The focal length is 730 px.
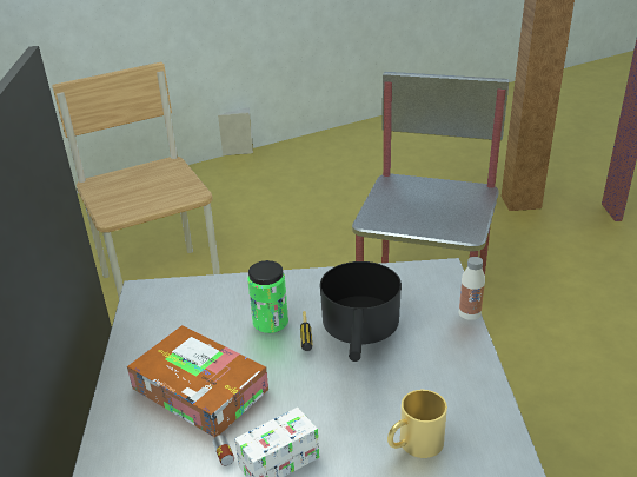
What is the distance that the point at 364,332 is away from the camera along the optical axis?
58.76 inches

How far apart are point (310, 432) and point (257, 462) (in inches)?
4.10

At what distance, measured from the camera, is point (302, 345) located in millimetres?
1489

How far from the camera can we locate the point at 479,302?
5.068 ft

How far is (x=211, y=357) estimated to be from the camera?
1400mm

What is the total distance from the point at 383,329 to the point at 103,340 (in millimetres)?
697

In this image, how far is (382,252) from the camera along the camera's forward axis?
2944 millimetres

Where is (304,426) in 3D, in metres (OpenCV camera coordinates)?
(-0.024, 0.320, 1.223)

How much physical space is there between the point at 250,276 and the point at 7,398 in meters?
0.53

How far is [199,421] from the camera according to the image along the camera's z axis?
4.294 feet

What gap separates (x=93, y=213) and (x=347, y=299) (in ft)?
4.38

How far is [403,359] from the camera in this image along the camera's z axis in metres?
1.47

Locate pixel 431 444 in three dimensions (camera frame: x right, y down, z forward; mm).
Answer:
(192, 351, 1236)

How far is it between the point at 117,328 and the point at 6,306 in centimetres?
43.0

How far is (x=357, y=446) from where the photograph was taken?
1.28m

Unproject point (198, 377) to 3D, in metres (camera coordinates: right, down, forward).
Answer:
(-0.226, 0.262, 1.353)

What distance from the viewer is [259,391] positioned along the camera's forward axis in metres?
1.38
